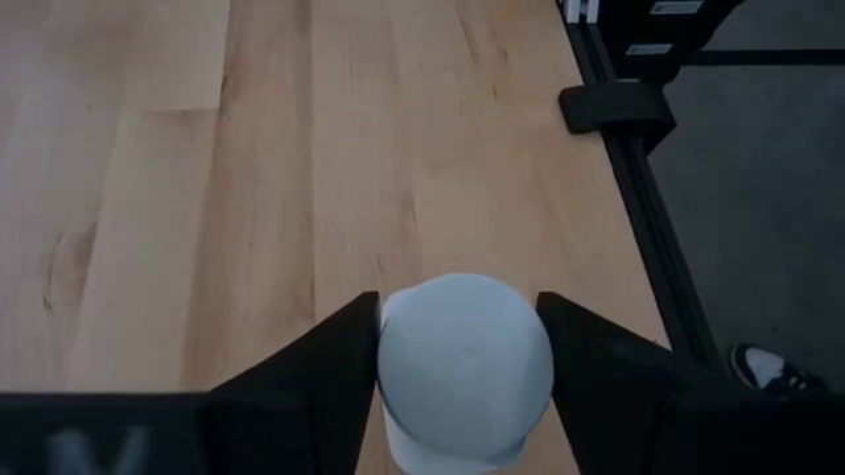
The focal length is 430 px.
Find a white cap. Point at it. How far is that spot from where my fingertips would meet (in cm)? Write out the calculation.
Where the fingertips would meet: pixel (464, 315), depth ≈ 11.0 cm
White cap: pixel (465, 347), depth ≈ 8.9 cm
Forward = object depth - fingertip depth = 8.9 - 11.0 = -2.1 cm
Right of the fingertips ≈ -0.2 cm
Down from the fingertips ≈ 0.3 cm
Distance = √(forward² + right² + down²) = √((-2.1)² + (-0.2)² + 0.3²) = 2.1 cm
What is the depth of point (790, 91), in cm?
146.4
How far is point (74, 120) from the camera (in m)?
0.203
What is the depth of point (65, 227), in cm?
18.2
